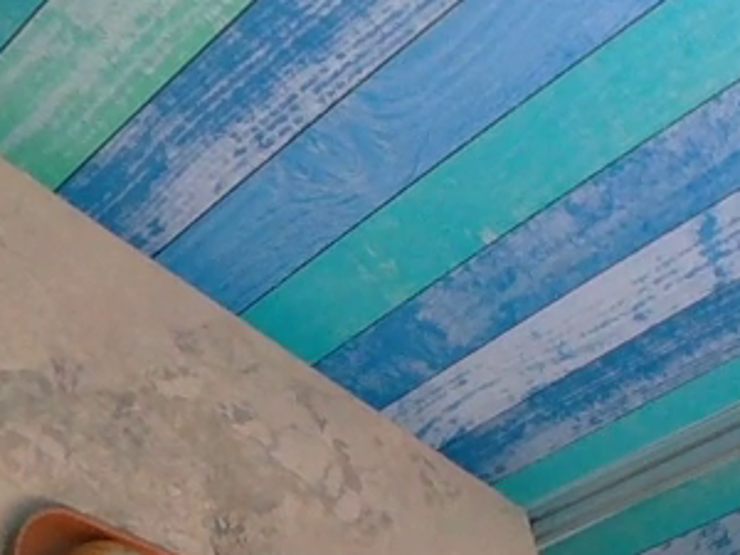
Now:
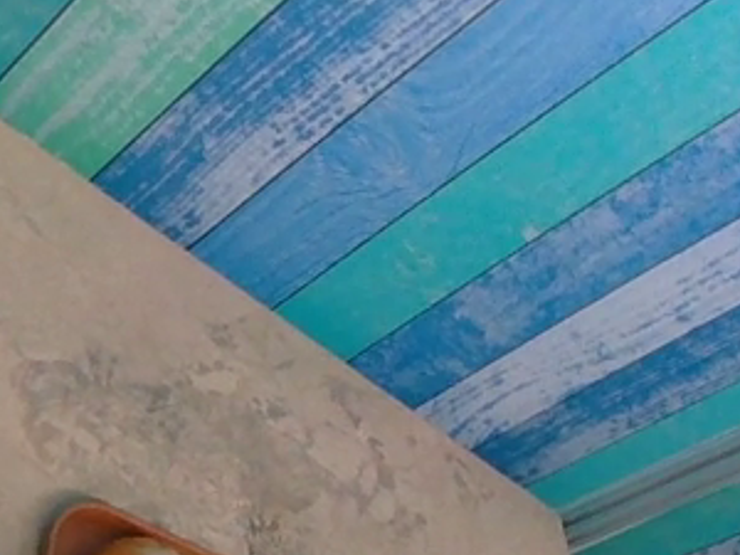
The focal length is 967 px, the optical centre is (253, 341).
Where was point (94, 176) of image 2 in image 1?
[59, 187]
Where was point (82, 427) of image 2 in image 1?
[48, 435]
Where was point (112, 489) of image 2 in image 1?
[77, 495]
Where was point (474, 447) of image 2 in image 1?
[440, 447]
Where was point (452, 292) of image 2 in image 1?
[414, 295]
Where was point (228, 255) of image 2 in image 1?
[192, 262]
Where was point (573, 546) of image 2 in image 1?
[540, 542]
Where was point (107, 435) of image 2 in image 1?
[72, 442]
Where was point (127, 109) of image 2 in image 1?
[89, 121]
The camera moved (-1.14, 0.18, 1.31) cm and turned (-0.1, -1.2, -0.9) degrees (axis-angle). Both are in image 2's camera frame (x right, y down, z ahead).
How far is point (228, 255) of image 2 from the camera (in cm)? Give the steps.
In image 1: (192, 262)
Lens distortion: small
With the camera's turn undone = (192, 262) rotated by (0.1, 1.2, 0.9) degrees = (214, 260)
Shift in x = 214 − 228 = -14 px
Pixels from centre = 214 − 253 = -39 px
Depth = (focal length × move right − pixels from centre × move ahead) / shift = (967 × (-1.14) − (-39) × 1.31) / (-14) = (-1102.38 − (-51.09)) / (-14) = -1051.29 / (-14) = 75.1 cm
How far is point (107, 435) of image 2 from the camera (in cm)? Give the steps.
In image 1: (72, 442)
Lens distortion: small
With the camera's turn undone = (72, 442) rotated by (0.1, 1.2, 0.9) degrees = (91, 437)
Shift in x = 91 − 107 = -16 px
Pixels from centre = 91 − 253 = -162 px
Depth = (focal length × move right − pixels from centre × move ahead) / shift = (967 × (-1.14) − (-162) × 1.31) / (-16) = (-1102.38 − (-212.22)) / (-16) = -890.16 / (-16) = 55.6 cm
